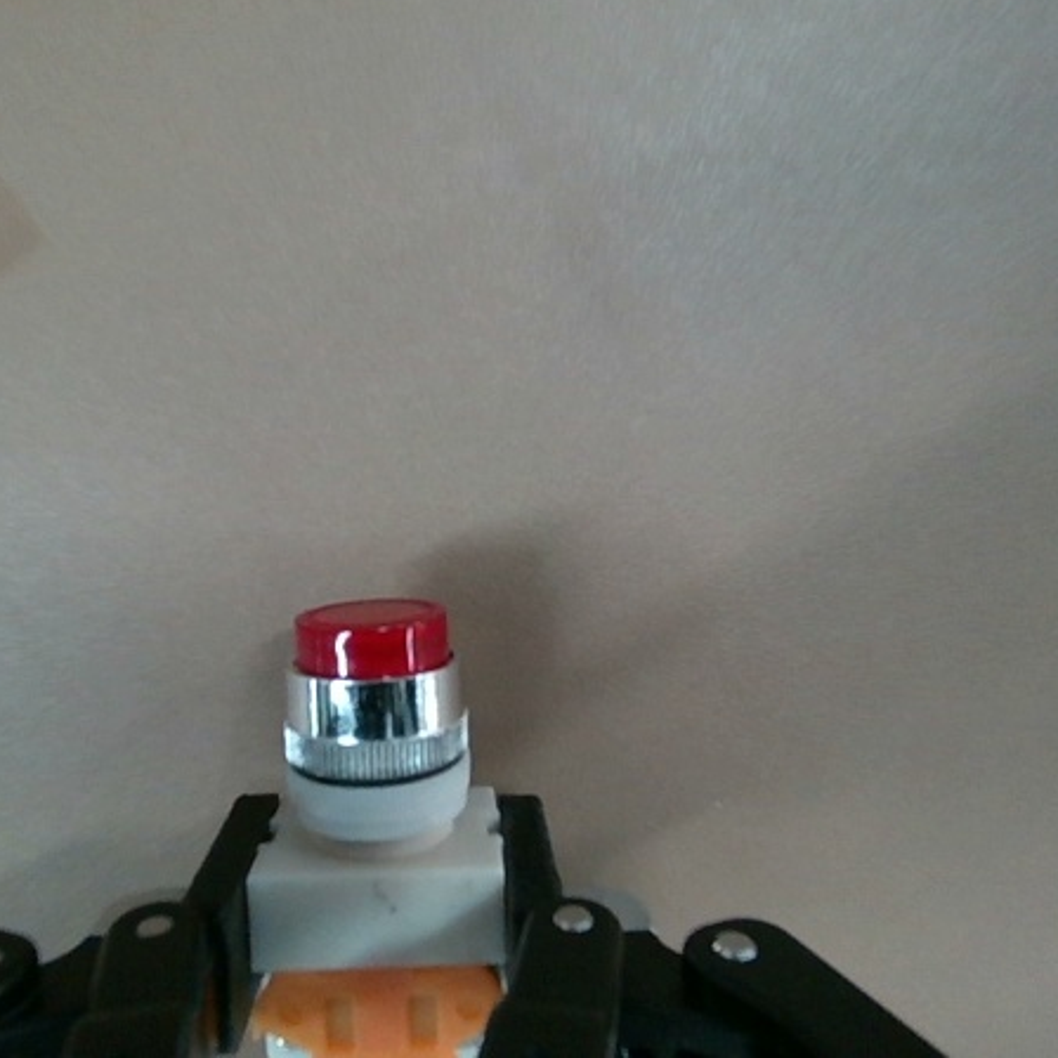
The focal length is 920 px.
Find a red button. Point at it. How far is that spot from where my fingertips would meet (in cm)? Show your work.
Where the fingertips would meet: at (389, 847), depth ≈ 16.4 cm
Red button: at (379, 638), depth ≈ 13.7 cm
Forward = object depth − fingertip depth = 13.7 − 16.4 = -2.7 cm
Right of the fingertips ≈ 0.0 cm
Down from the fingertips ≈ -4.2 cm
Total distance = √(forward² + right² + down²) = √((-2.7)² + 0.0² + (-4.2)²) = 5.0 cm
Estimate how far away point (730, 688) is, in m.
0.163
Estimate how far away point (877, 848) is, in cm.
16.6
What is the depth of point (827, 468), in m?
0.160
